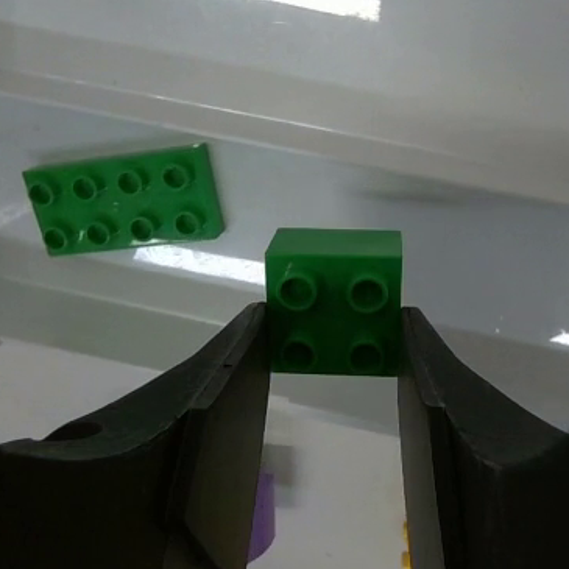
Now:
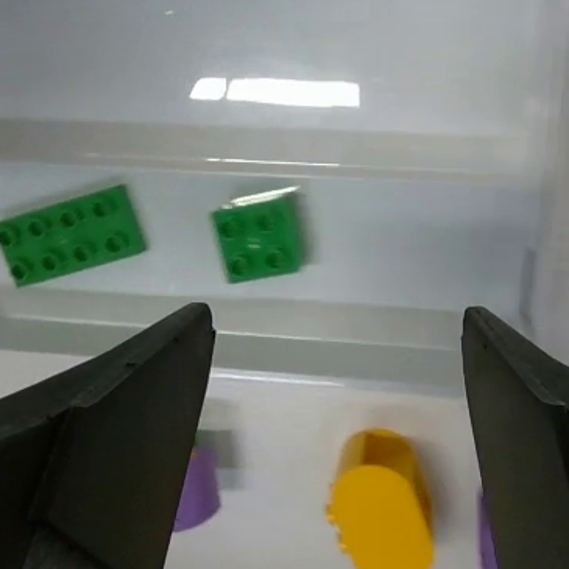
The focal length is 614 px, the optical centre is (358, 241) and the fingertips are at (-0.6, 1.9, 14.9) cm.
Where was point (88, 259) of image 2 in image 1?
[149, 236]
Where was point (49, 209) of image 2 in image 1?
[102, 164]
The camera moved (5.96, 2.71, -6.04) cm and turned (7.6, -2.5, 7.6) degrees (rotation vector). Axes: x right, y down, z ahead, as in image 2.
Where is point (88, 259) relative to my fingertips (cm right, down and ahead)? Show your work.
Match in image 1: (149, 236)
Lens distortion: small
Corrected for the turn = (149, 236) rotated by (-7.6, 2.5, -7.6) degrees = (183, 343)
Disparity in x = 183 - 88 = 95 px
Pixels from centre = 183 - 358 = -175 px
Depth = (focal length * move right - pixels from centre * move ahead) / disparity = (614 * 5.96 - (-175) * (-6.04)) / 95 = (3659.44 - 1057) / 95 = 2602.44 / 95 = 27.4 cm
Right of the camera: about -12.2 cm
Down from the camera: about 0.8 cm
Offset = (right, down, depth) - fingertips = (-12.2, 0.8, 27.4) - (-0.6, 1.9, 14.9) = (-11.6, -1.1, 12.5) cm
Between the fingers? no
